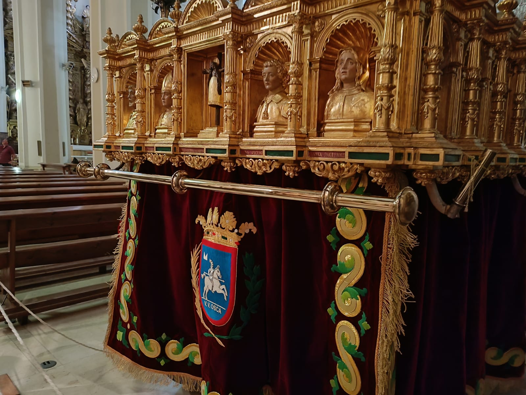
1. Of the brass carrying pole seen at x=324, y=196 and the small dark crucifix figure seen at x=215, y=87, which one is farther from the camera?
the small dark crucifix figure
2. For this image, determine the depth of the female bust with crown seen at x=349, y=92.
roughly 1.91 metres
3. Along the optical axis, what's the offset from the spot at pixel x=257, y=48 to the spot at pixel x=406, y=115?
roughly -0.36 metres
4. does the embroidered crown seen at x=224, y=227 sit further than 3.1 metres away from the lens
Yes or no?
no
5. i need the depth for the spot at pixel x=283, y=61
roughly 2.15 metres
